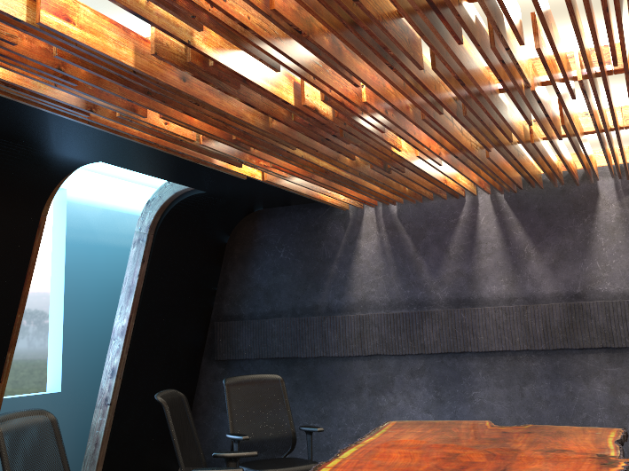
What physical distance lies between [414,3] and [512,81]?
137cm

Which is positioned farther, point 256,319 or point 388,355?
point 256,319

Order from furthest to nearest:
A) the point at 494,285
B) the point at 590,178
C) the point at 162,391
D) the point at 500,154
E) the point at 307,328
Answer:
the point at 307,328 > the point at 494,285 > the point at 590,178 > the point at 500,154 > the point at 162,391

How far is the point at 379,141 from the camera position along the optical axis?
19.3ft

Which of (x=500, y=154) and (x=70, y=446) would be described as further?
(x=70, y=446)

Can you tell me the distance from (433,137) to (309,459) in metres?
2.78

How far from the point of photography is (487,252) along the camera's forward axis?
335 inches

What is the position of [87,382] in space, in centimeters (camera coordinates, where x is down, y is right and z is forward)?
(165, -258, 902)

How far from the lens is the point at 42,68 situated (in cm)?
391

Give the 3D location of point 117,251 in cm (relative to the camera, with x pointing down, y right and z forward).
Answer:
(20, -245, 969)

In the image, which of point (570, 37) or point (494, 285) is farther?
point (494, 285)

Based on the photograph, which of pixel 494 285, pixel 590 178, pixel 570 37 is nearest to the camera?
pixel 570 37

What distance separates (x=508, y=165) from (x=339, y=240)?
2.39m

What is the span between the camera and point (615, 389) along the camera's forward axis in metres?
7.93

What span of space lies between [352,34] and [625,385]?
5.50 meters

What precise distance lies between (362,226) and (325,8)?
18.7 ft

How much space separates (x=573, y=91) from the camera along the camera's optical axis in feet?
15.9

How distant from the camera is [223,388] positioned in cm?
960

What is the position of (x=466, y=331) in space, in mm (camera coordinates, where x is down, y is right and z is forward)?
(993, 1598, 8514)

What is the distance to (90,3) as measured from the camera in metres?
4.62

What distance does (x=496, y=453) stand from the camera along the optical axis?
4732mm

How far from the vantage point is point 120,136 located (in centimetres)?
531

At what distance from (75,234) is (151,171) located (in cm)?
239
